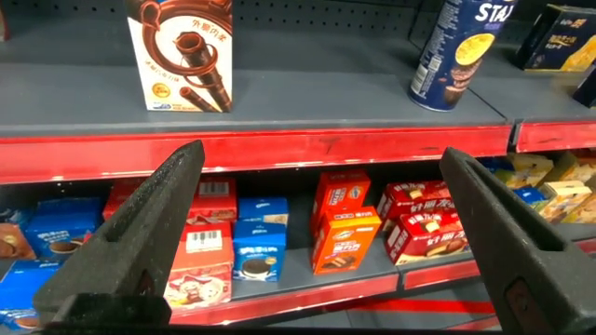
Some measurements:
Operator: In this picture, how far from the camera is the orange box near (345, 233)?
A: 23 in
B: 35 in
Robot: A
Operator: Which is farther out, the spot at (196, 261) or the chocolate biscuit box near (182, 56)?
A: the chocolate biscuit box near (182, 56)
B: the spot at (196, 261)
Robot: B
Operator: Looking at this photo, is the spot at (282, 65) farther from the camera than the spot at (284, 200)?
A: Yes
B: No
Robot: B
